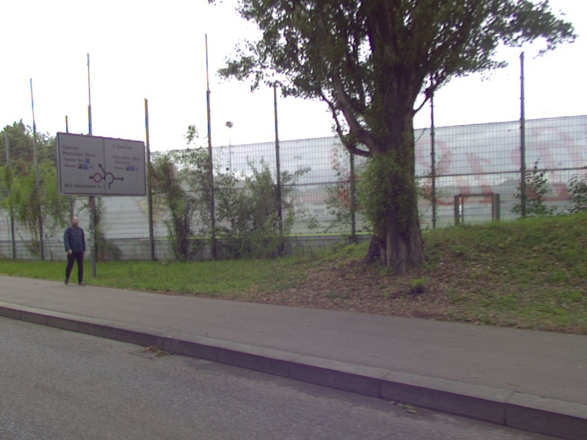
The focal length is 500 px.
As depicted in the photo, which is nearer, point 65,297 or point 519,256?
point 519,256

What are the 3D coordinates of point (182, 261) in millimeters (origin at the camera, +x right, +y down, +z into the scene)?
(-3958, 1434, 17299)

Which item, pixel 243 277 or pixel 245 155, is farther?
pixel 245 155

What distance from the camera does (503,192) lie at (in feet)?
51.9

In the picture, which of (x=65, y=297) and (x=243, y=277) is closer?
(x=65, y=297)

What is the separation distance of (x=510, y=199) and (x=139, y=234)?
501 inches

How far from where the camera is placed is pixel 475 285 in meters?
8.74

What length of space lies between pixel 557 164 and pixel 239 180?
991 centimetres

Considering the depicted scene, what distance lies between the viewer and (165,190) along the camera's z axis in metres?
18.2

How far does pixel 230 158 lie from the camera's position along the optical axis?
17648 millimetres

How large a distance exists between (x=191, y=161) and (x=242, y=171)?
1948 millimetres

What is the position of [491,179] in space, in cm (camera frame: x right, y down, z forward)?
(600, -120, 1588)

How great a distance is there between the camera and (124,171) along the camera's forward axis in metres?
15.6

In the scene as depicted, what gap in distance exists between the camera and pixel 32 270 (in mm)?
16338

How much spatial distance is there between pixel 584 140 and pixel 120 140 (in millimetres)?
13885

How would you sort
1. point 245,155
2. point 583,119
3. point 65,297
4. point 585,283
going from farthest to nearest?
point 245,155, point 583,119, point 65,297, point 585,283

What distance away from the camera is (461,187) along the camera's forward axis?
16.1 meters

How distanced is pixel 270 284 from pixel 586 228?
20.1ft

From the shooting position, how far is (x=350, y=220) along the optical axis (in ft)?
54.6

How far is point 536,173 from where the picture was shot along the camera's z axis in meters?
15.6

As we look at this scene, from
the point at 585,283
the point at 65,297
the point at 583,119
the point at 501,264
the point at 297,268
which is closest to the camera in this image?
the point at 585,283

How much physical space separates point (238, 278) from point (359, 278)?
353 centimetres

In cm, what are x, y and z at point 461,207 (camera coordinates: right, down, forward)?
(514, -37, 1594)
